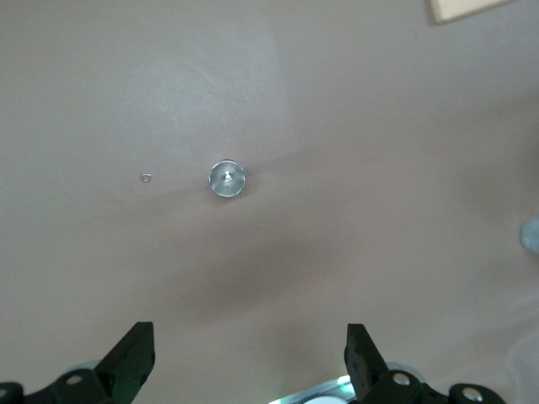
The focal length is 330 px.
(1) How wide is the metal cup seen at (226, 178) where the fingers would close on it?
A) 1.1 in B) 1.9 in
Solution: B
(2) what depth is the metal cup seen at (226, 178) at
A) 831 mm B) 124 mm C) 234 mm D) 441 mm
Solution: D
